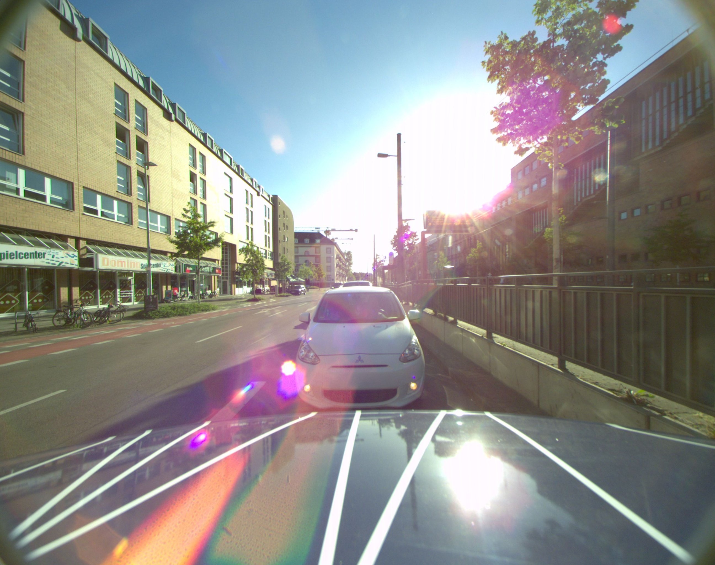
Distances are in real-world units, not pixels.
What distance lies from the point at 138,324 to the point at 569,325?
16.7 meters

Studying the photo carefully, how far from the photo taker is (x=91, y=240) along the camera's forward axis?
16322 millimetres

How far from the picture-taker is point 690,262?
20.5m

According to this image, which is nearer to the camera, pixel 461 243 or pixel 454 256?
pixel 461 243

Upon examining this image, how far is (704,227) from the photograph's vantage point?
19.6m

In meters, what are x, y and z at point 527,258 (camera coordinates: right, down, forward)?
(30.93, -4.88, 46.21)

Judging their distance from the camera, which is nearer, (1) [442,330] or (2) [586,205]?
(1) [442,330]

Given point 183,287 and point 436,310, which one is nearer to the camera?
point 436,310

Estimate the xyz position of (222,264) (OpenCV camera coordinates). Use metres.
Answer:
(-19.49, -3.03, 35.96)

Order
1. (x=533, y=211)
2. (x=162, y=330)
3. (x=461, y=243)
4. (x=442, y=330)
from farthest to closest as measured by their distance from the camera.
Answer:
(x=461, y=243) → (x=533, y=211) → (x=162, y=330) → (x=442, y=330)

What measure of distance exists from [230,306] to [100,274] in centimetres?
862

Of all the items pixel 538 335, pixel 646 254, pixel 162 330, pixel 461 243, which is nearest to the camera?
pixel 538 335

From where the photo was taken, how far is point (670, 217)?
21791 millimetres

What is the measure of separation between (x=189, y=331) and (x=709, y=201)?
35954 millimetres

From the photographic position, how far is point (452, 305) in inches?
215

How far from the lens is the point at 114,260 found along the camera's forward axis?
17311mm

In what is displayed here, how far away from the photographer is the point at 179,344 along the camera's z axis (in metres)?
7.66

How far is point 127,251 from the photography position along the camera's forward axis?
63.1 feet

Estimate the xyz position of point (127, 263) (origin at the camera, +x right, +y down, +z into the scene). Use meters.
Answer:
(-16.82, -1.61, 18.25)

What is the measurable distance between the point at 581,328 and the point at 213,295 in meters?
34.7

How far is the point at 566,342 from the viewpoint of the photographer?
2353mm

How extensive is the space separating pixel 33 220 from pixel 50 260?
7.34 feet

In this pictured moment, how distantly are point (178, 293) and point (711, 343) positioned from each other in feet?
101
